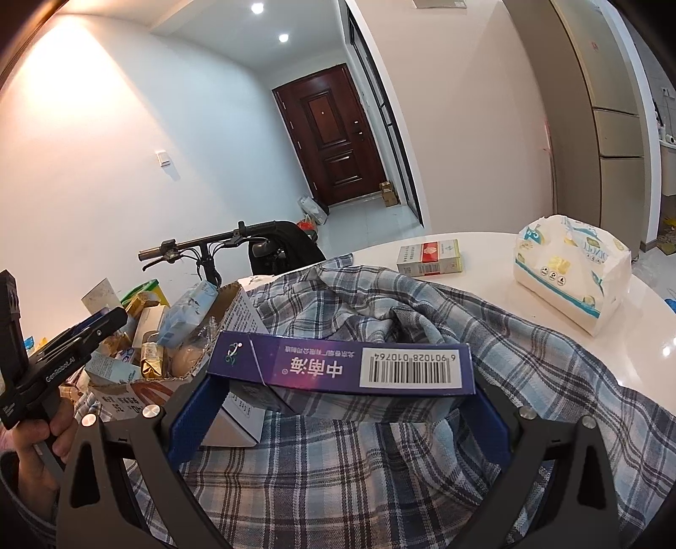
(1) What is the distance between the camera and the barcode at (410, 368)? Use cm.
Solution: 8.1 cm.
(2) Give the depth of the plaid cloth at (380, 465) relative to the camera. Use cm.
Solution: 13.5 cm.
(3) The red-and-white box at (429, 258) nearer to the lens than the cardboard box at (240, 313)? Yes or no?
Solution: No.
(4) Less than 82 cm from the camera: is that where the spot at (233, 161) is? Yes or no?
Solution: No.
(5) quick q: the spot at (443, 310) farther from cam than the spot at (352, 169)? Yes or no?
Solution: No.
(6) Of the spot at (294, 495) and the spot at (157, 184), which sits deeper in the scene?
Solution: The spot at (157, 184).
